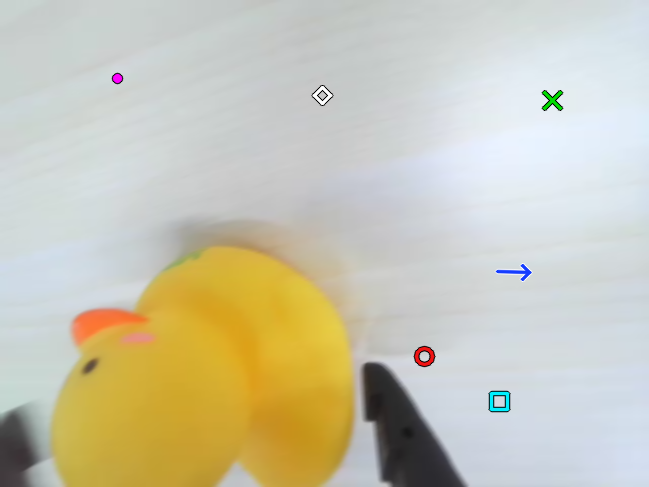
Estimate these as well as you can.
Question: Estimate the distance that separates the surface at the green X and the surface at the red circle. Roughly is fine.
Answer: 8 cm

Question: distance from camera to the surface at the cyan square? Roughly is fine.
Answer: 12 cm

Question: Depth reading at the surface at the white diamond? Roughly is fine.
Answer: 11 cm

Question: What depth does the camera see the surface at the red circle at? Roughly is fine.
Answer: 12 cm

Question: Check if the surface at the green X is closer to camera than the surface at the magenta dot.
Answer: yep

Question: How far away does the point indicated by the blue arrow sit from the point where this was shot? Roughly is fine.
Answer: 11 cm

